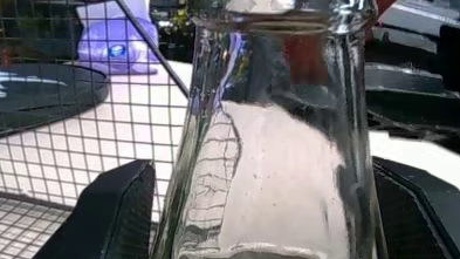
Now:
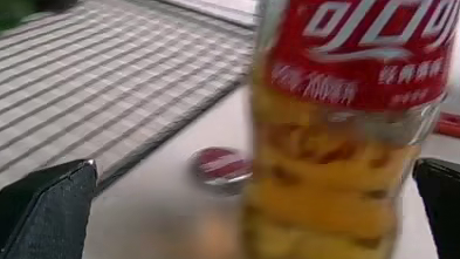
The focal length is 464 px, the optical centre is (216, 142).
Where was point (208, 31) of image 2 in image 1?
hidden
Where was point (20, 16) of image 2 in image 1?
out of view
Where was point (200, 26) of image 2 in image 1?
hidden
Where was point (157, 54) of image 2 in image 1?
out of view
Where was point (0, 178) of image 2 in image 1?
out of view
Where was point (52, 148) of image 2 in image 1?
out of view
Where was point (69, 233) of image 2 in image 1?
on the gripper
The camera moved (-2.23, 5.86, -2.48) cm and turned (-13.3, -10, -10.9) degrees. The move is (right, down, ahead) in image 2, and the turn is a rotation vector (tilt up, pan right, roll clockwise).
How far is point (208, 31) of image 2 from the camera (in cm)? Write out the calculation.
Match in image 1: hidden, so can't triangulate
Estimated depth ≈ 34.1 cm
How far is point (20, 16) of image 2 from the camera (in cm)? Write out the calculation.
Match in image 1: out of view, so can't triangulate
Estimated depth ≈ 29.6 cm
